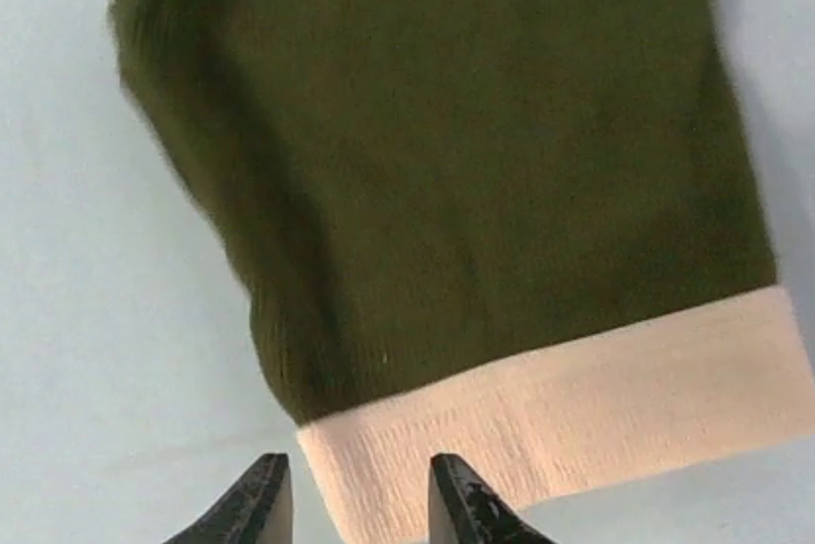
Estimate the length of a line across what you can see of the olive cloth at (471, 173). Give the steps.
True size: about 13.5 cm
Endpoints: (222, 237), (735, 106)
Apparent size = sqrt((735 - 222)^2 + (237 - 106)^2) = 529 px
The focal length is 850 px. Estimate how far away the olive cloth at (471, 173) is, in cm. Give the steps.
Depth = focal length * true size / apparent size = 850 * 13.5 / 529 = 21.7 cm
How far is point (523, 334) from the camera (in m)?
0.215
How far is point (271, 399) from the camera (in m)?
0.229
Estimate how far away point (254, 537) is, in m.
0.103
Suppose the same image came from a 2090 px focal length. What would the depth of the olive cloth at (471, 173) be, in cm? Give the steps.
Depth = focal length * true size / apparent size = 2090 * 13.5 / 529 = 53.3 cm
